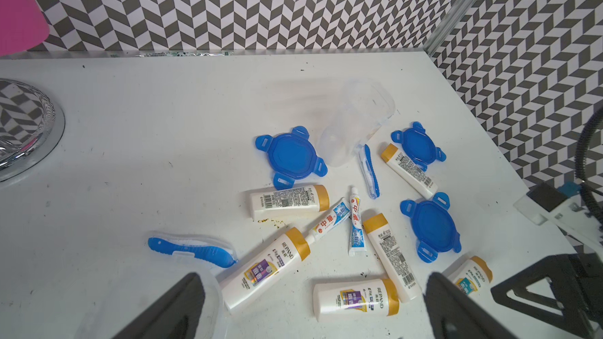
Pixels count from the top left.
How much does the wrist need to advance for the fingertips to be even with the tube @ (377, 227)? [mm] Answer: around 213mm
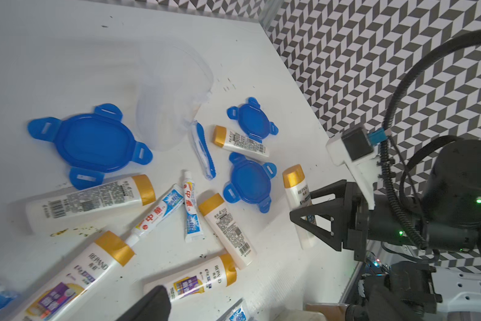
How much does the wrist need to advance for the fingertips to be even with the tube @ (214, 211)? [mm] Answer: around 210mm
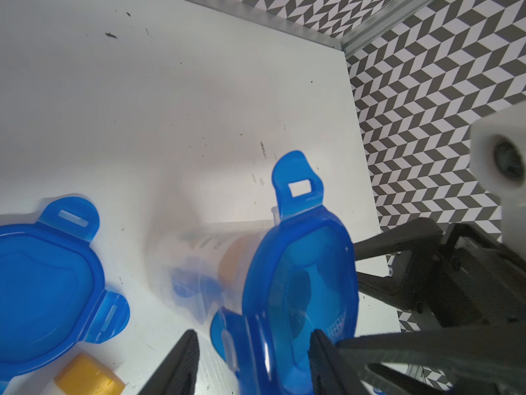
How much does the wrist need to advance for the fingertips to be even with the blue lid @ (9, 297)? [mm] Answer: around 42mm
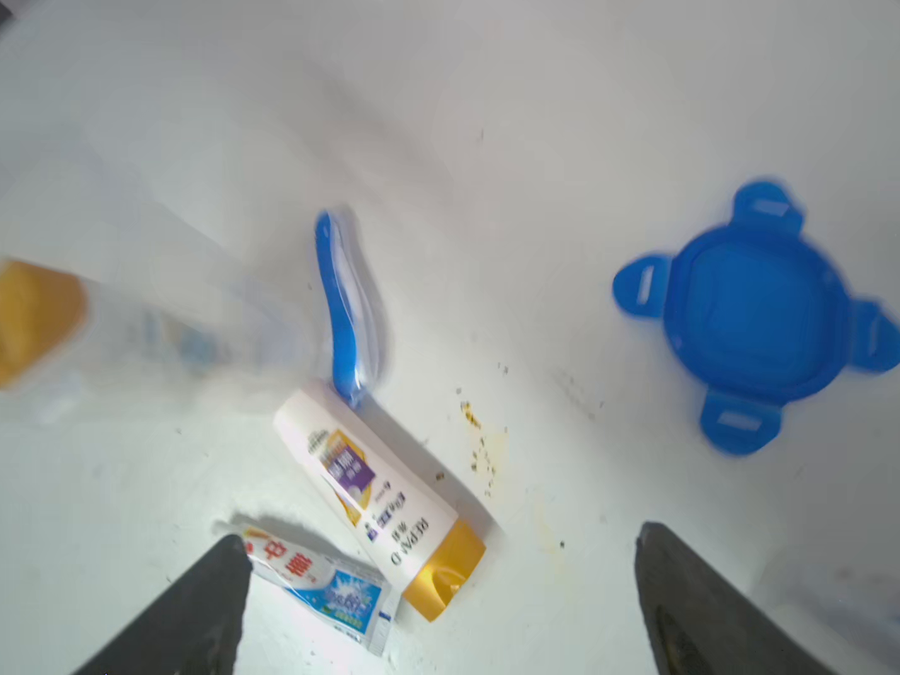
How much does the wrist need to advance for the fingertips to be even with the gold cap @ (452, 563)? [mm] Answer: around 64mm
